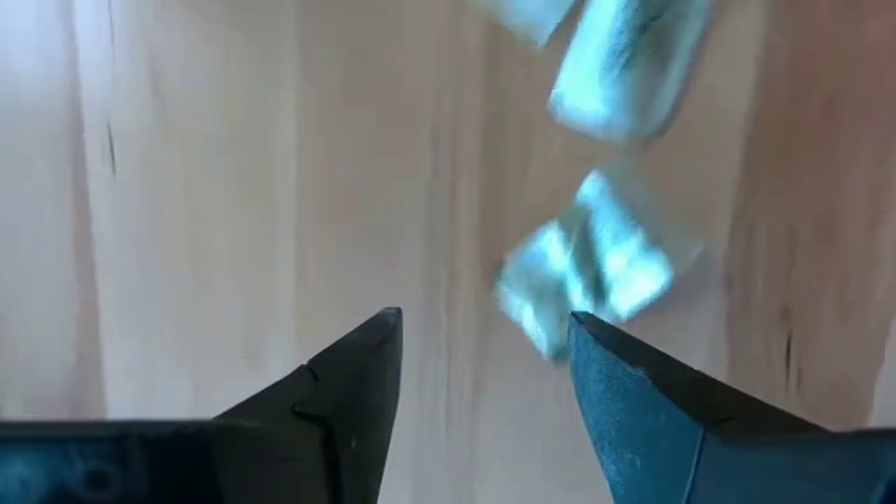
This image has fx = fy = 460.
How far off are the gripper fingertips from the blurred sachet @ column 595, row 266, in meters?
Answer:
0.044
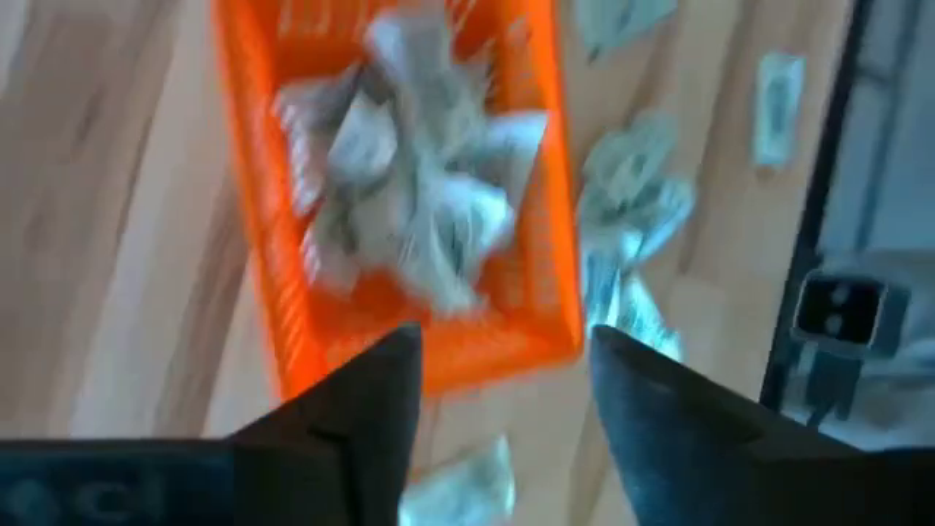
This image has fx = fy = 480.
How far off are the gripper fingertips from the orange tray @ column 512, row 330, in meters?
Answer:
0.096
